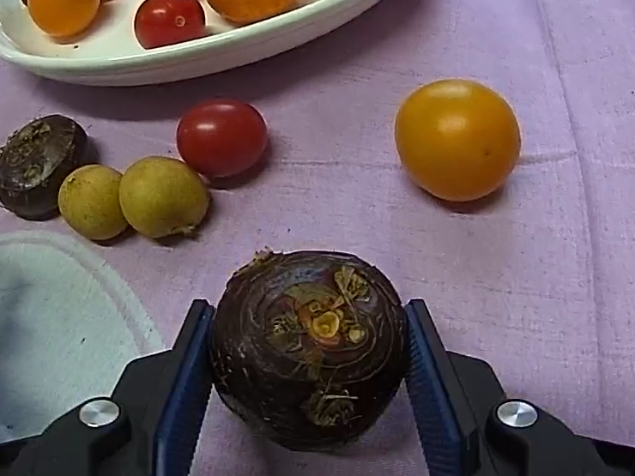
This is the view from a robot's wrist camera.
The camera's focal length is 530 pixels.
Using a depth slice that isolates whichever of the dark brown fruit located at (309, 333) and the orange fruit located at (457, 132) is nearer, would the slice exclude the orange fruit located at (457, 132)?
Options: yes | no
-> yes
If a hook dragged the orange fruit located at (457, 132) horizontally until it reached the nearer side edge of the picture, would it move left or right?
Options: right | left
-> right
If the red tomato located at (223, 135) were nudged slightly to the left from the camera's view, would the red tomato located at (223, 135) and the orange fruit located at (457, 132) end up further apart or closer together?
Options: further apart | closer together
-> further apart
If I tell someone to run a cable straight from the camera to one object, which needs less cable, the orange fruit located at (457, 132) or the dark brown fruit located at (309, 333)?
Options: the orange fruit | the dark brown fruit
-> the dark brown fruit
